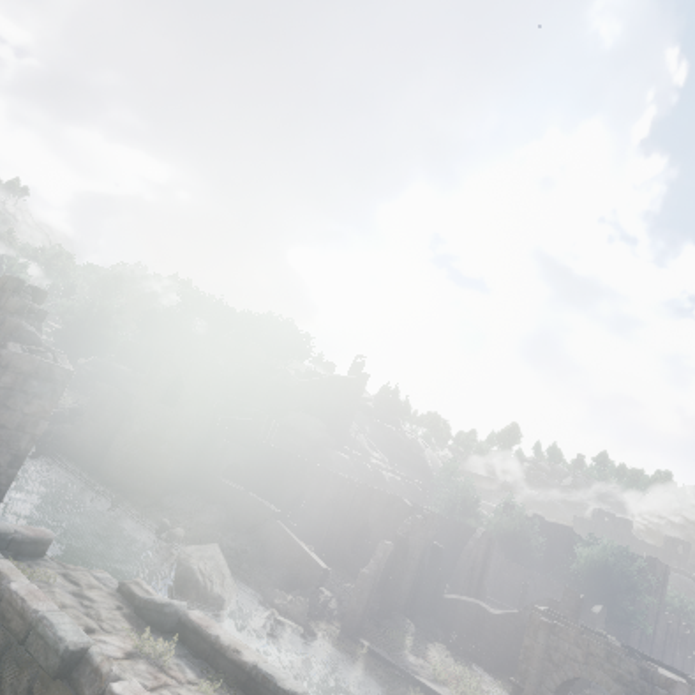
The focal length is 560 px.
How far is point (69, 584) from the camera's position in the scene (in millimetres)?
8490

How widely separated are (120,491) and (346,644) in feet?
73.1

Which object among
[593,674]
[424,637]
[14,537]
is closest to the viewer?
[14,537]

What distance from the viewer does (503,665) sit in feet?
138

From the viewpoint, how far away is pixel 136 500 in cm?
4659

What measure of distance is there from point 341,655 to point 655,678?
1641 cm

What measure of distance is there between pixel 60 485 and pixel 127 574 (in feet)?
39.4

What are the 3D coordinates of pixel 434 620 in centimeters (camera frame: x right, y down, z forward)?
(659, 2017, 4483)

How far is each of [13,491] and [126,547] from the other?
938 centimetres

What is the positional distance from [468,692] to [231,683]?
30.9 metres

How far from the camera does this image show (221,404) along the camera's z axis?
258 ft

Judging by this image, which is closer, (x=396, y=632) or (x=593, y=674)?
(x=593, y=674)

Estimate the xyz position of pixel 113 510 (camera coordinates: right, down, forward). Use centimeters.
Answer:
(-1736, 1188, 4390)

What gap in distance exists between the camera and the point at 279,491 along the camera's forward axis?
186ft

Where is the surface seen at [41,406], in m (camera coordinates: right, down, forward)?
(-6.34, 1.17, 12.01)

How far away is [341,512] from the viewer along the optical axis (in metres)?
52.2

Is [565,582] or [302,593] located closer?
[302,593]

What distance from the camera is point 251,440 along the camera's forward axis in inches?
2310

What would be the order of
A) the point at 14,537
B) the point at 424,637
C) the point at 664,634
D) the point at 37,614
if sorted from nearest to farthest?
the point at 37,614
the point at 14,537
the point at 424,637
the point at 664,634

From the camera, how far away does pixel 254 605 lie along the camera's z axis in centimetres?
3688

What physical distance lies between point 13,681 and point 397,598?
126 ft

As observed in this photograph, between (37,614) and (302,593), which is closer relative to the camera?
(37,614)

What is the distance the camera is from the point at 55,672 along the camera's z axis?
599cm
